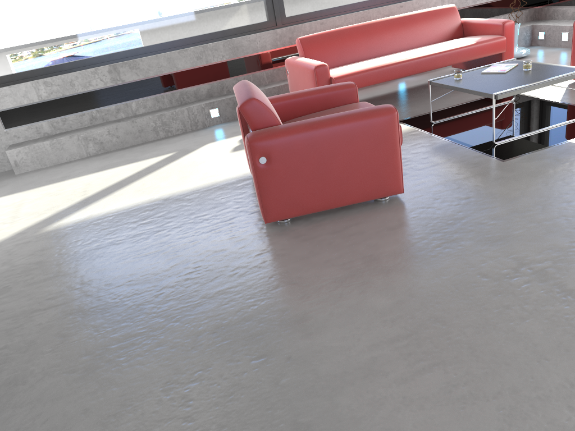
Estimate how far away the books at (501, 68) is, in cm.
479.6
